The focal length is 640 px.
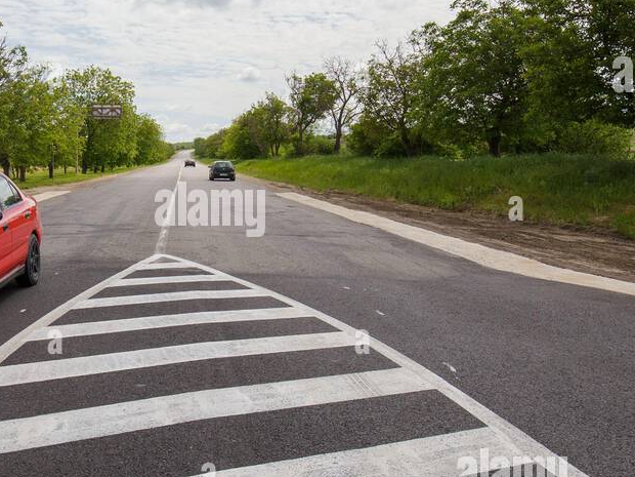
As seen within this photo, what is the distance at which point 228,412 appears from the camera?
172 inches

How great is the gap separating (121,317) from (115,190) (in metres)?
30.4

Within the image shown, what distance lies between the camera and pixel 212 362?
5466 millimetres

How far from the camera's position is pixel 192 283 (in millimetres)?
9038

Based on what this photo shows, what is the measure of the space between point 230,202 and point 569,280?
689 inches

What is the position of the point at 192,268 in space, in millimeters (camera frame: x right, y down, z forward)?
(-2113, 500, 10415)

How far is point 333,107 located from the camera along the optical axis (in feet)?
219

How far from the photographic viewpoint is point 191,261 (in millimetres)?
11196

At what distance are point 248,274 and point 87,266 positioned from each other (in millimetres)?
2864

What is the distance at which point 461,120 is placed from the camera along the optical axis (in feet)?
129

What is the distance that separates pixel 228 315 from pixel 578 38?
60.7 feet

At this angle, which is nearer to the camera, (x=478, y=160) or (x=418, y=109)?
(x=478, y=160)

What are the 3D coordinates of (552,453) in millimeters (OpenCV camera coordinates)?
(1375, 1297, 4078)

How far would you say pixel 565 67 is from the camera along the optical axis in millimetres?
21567

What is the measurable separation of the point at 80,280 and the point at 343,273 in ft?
13.7

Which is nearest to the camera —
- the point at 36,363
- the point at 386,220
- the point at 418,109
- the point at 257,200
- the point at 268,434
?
the point at 268,434

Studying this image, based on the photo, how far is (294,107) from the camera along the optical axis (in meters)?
74.4

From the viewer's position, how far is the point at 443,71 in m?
40.3

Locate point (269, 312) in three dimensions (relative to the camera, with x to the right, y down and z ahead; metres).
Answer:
(-0.58, 0.87, 7.47)

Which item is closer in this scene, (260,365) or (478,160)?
(260,365)

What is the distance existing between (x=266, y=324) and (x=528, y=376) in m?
2.62

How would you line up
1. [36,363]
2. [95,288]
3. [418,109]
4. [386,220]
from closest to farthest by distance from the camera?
[36,363] → [95,288] → [386,220] → [418,109]

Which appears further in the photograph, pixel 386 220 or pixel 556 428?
pixel 386 220
